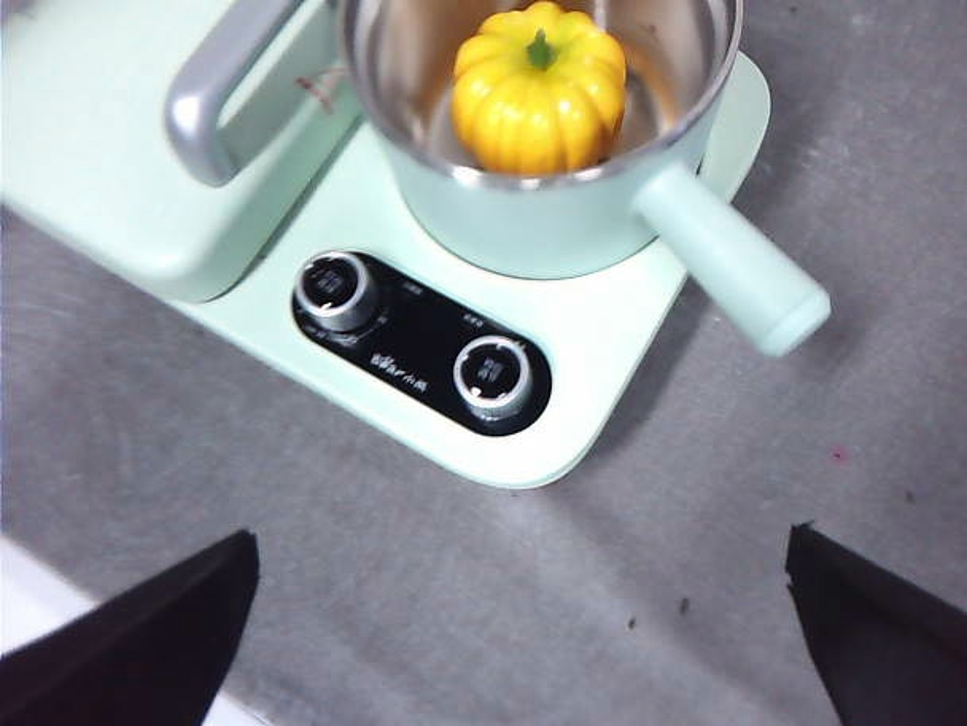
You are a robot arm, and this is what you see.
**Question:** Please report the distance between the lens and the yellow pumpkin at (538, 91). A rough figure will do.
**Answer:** 304 millimetres.

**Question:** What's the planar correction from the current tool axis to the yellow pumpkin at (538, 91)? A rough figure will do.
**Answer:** Right by 7 millimetres, up by 76 millimetres.

